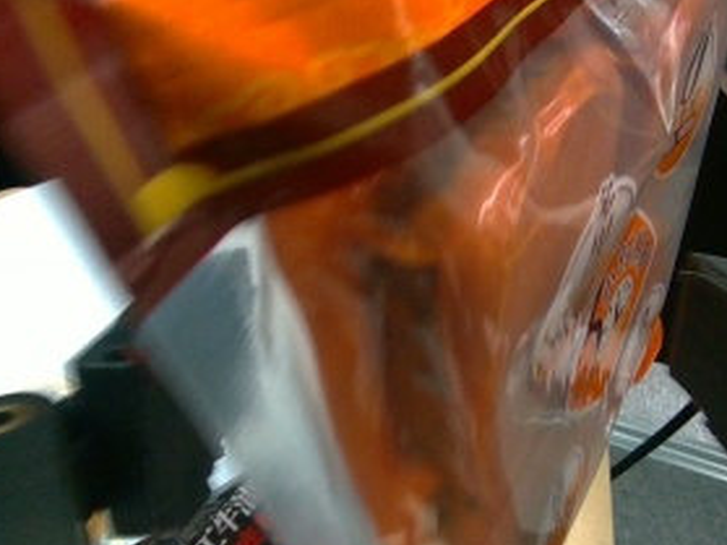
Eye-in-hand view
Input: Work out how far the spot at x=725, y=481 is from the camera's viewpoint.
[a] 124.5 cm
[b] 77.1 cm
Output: a
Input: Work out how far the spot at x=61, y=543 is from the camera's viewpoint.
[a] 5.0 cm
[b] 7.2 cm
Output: a
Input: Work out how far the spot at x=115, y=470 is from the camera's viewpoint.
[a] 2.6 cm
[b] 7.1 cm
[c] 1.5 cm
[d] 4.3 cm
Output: b
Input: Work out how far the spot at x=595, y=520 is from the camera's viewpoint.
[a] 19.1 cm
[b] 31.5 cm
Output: b
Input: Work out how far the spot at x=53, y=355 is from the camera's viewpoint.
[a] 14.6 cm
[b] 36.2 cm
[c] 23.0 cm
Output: b
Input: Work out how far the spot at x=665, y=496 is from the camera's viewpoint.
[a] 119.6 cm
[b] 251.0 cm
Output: a
